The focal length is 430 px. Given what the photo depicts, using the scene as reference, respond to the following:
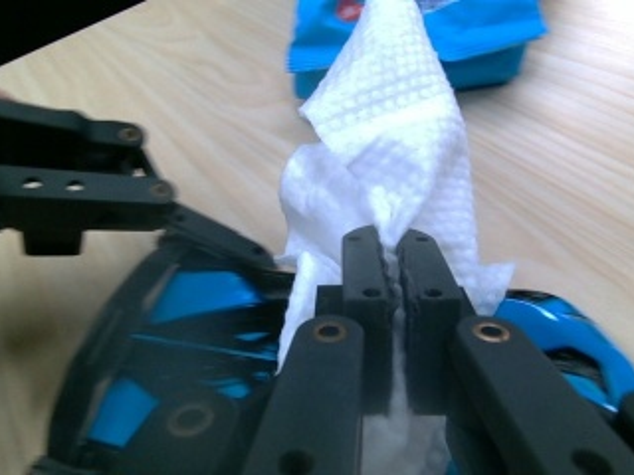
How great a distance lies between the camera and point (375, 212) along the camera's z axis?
9.3 cm

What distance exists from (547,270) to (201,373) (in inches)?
4.49

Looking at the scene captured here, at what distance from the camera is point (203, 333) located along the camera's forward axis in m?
0.129

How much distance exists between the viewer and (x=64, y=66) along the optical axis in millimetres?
338

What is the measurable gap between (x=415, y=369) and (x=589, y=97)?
18.2cm

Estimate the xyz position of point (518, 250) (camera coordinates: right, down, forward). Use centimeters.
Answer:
(7.2, 0.5, 14.8)

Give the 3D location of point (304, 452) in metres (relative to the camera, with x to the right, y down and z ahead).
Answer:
(-0.001, 0.022, 0.045)

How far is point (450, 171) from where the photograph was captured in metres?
0.097

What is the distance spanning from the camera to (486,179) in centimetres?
17.2

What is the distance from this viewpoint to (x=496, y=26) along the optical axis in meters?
0.177

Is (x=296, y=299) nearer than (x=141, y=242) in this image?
Yes

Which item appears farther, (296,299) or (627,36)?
(627,36)

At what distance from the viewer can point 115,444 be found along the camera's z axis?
0.358 feet

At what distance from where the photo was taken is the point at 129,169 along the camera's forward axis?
0.149 m

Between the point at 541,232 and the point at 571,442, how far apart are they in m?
0.122

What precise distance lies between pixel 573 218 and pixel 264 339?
0.386 ft

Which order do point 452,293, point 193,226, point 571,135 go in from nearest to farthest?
point 452,293 → point 193,226 → point 571,135

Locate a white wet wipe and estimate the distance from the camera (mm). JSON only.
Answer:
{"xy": [395, 149], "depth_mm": 94}
